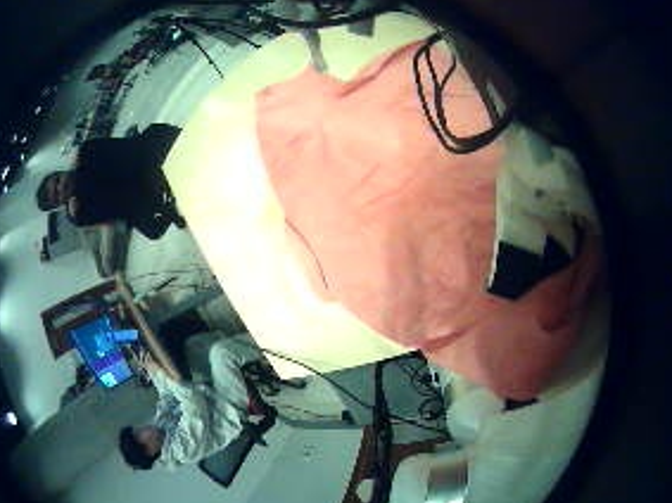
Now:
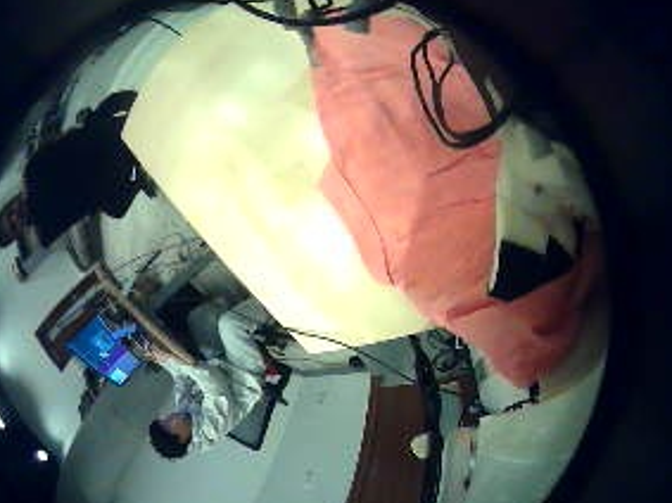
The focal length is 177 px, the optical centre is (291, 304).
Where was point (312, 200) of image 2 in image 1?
[282, 233]
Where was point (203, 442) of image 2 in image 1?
[169, 460]
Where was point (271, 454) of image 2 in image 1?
[242, 497]
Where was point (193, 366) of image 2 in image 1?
[178, 383]
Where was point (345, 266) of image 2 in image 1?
[307, 288]
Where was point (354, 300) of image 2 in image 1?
[317, 321]
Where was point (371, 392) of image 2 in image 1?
[361, 451]
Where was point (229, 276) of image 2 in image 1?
[232, 312]
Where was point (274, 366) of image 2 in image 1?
[260, 406]
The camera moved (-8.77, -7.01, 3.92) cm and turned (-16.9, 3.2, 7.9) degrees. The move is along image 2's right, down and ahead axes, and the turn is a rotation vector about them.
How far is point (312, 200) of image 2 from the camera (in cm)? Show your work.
Match in image 1: (282, 233)
Lens distortion: too large to triangulate
Depth ≈ 22.9 cm
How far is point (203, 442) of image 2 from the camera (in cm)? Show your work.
Match in image 1: (169, 460)
Lens distortion: too large to triangulate
Depth ≈ 76.6 cm
